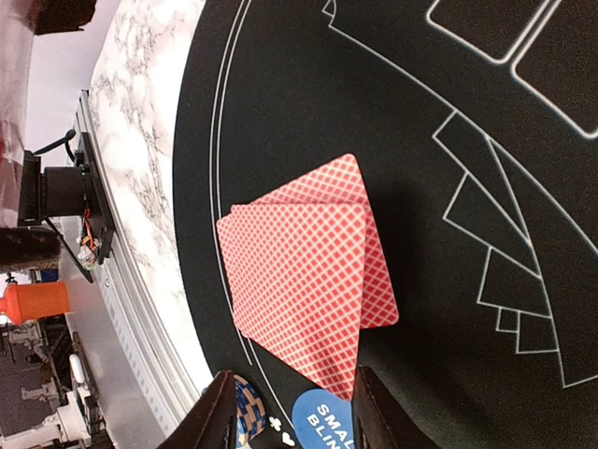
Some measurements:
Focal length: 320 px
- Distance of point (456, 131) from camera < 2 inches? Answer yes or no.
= No
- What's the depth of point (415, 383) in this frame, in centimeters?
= 9.9
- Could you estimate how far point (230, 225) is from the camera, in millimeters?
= 160
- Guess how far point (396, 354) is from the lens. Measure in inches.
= 4.1
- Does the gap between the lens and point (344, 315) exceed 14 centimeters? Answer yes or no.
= No
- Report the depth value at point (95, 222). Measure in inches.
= 12.3
